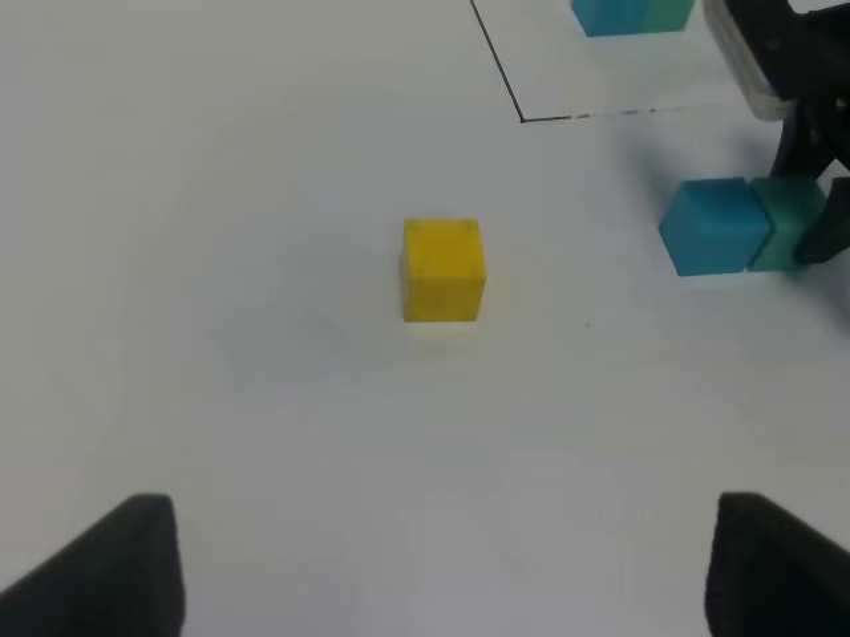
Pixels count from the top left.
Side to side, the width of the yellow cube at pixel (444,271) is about 0.04 m.
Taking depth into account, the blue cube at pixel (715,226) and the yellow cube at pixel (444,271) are 0.16 m apart.
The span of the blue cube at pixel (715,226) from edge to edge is 0.06 m.
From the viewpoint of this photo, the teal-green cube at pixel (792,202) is 0.46 m away.
